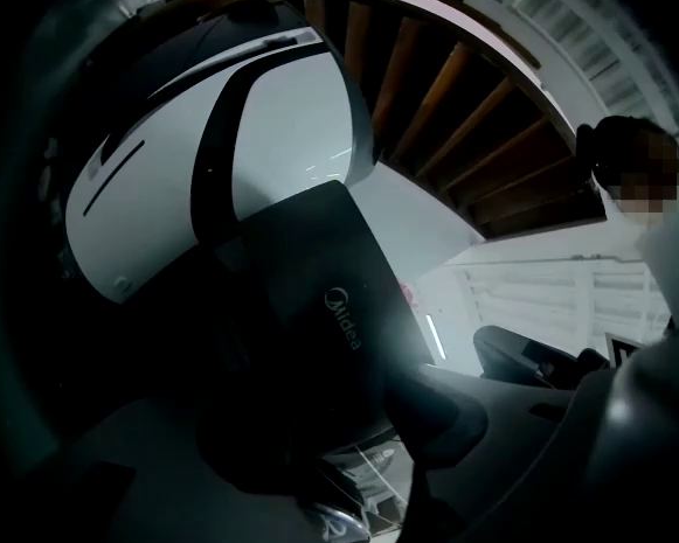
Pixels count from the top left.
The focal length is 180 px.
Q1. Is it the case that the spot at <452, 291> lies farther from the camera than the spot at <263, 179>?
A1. Yes

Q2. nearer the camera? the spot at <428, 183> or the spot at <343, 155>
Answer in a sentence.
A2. Of the spot at <428, 183> and the spot at <343, 155>, nearest the camera position is the spot at <343, 155>.

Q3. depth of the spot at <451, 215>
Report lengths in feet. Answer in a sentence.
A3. The distance from the camera to the spot at <451, 215> is 5.6 feet.

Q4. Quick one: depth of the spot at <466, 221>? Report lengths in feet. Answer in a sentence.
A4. The estimated depth of the spot at <466, 221> from the camera is 5.5 feet.

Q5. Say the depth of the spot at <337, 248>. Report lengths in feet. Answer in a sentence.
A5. The spot at <337, 248> has a depth from the camera of 0.4 feet.

